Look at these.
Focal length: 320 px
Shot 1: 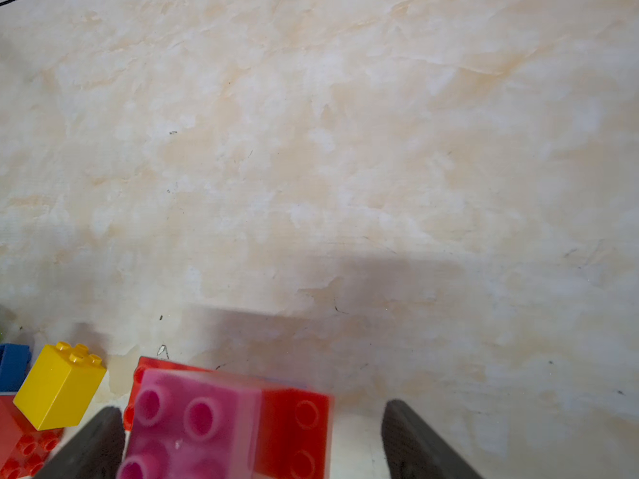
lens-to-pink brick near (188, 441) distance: 7.8cm
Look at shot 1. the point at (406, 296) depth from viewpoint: 20.1cm
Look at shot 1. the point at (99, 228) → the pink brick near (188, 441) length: 24.4cm
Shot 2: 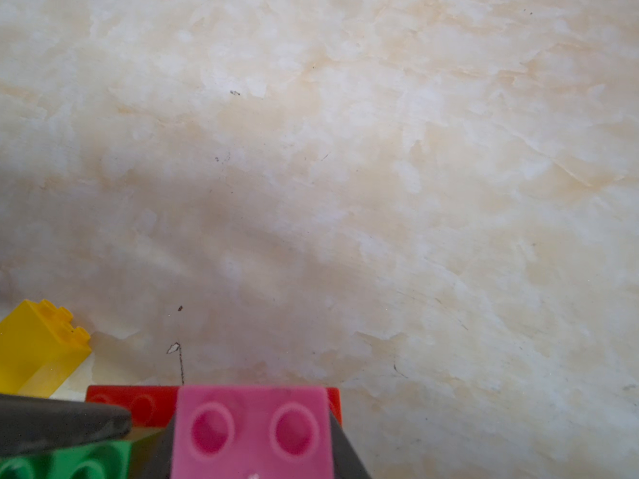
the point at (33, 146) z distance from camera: 19.7cm
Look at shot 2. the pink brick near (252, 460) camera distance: 6.2cm
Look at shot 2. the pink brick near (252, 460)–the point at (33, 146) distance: 25.7cm
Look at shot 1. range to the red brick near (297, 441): 12.5cm
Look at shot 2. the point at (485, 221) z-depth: 23.5cm
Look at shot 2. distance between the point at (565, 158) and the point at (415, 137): 10.1cm
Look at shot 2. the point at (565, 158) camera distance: 26.5cm
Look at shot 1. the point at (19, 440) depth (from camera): 16.7cm
